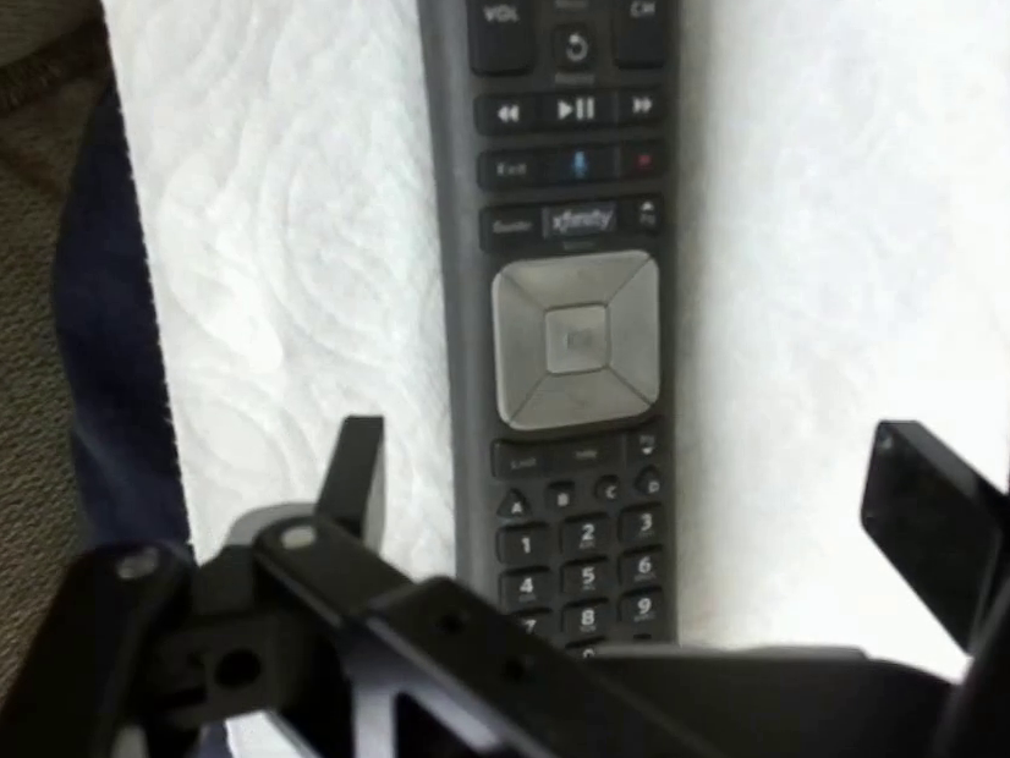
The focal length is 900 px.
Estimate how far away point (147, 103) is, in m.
0.169
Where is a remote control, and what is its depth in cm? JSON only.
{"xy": [570, 340], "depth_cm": 17.6}
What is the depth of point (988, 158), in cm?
17.7
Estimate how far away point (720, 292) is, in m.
0.191
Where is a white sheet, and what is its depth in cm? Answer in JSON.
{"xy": [839, 218], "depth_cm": 18.3}
